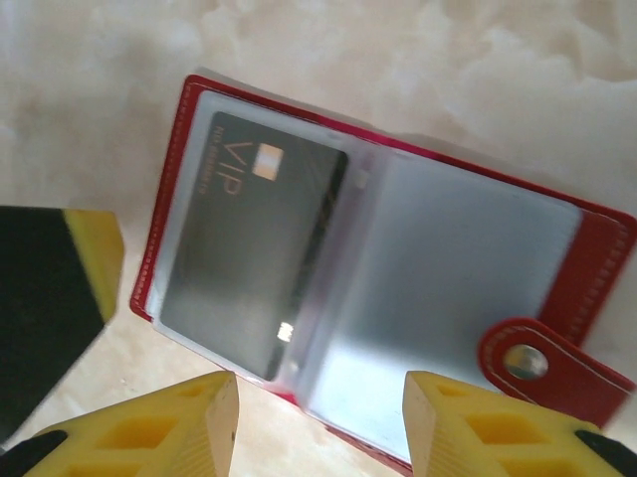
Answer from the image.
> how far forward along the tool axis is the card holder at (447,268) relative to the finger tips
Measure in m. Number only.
0.035
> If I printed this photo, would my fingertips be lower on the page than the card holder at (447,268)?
yes
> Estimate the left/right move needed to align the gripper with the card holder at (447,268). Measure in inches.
right by 1.5
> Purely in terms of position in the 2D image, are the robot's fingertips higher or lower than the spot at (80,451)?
higher
